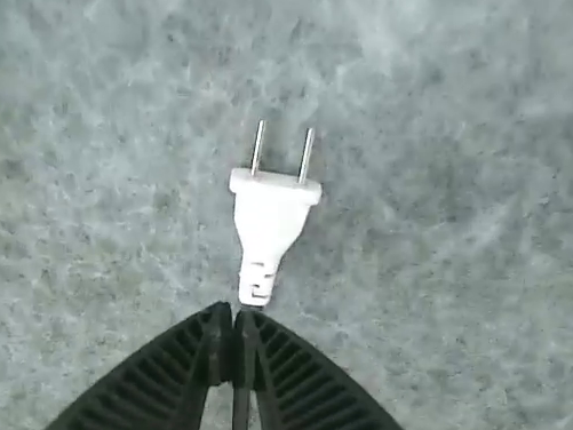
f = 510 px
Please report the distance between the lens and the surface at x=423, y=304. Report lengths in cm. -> 15.9
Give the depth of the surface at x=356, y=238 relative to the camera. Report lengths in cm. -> 15.1
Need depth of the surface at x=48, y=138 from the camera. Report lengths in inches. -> 5.4
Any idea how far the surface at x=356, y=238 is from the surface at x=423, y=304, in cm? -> 3.1
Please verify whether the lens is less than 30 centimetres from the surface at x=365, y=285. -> Yep
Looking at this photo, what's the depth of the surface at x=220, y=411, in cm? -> 16.9
